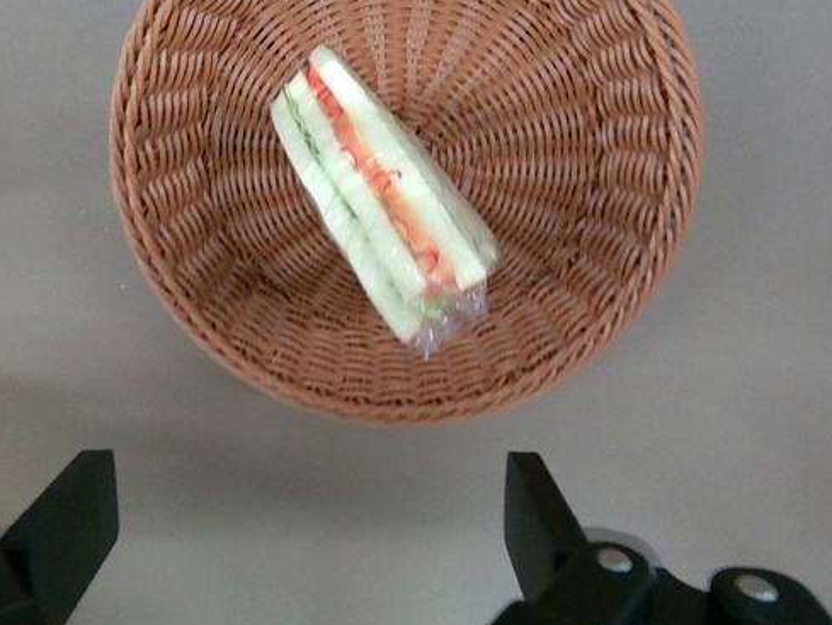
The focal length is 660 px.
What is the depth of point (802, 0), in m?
0.343
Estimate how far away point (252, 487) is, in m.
0.471
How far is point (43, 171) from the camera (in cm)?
39.5
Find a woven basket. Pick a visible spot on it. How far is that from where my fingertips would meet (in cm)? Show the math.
Where the fingertips would meet: at (316, 460), depth ~ 16.3 cm
Woven basket: at (506, 19), depth ~ 33.7 cm
Forward = object depth - fingertip depth = 33.7 - 16.3 = 17.4 cm
Right of the fingertips ~ 8.4 cm
Down from the fingertips ~ -17.0 cm
Distance = sqrt(forward**2 + right**2 + down**2) = sqrt(17.4**2 + 8.4**2 + (-17.0)**2) = 25.7 cm
